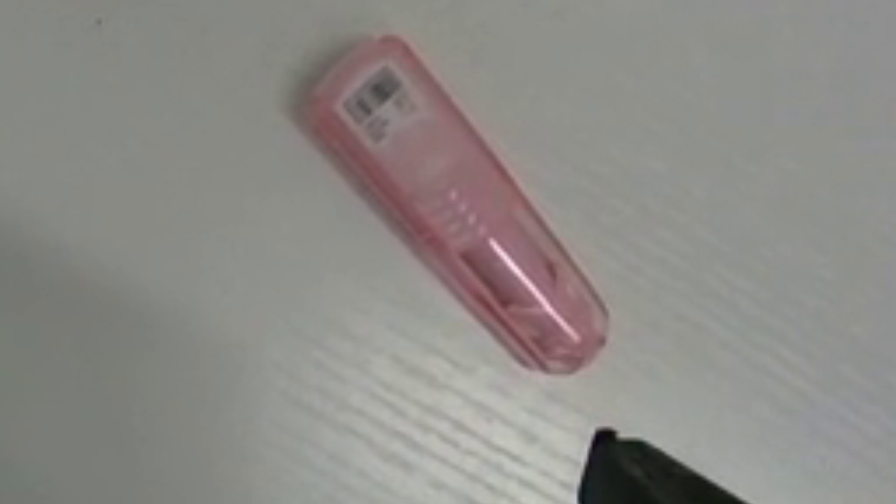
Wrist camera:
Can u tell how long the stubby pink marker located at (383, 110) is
3.3 inches
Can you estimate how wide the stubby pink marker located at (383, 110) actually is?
1.0 inches
